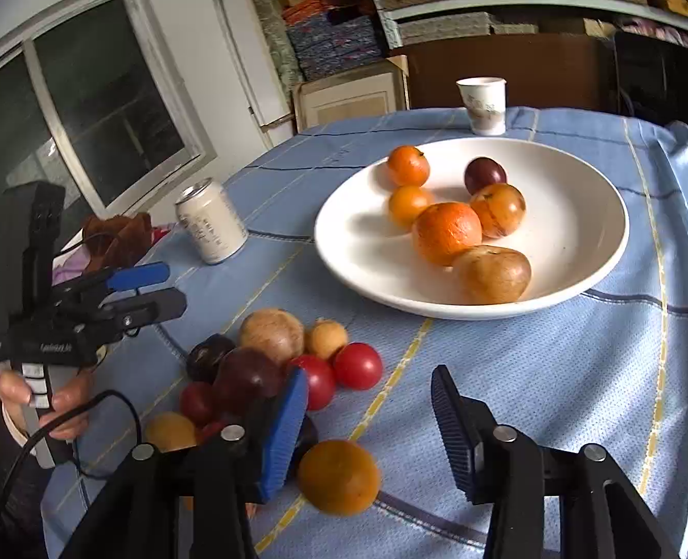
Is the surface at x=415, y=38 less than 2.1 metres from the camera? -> Yes.
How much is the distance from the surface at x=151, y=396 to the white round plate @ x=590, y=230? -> 0.389 metres.
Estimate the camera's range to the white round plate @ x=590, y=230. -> 0.186 metres.
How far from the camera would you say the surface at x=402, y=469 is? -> 0.135 metres.
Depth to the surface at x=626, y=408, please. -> 0.104 metres.
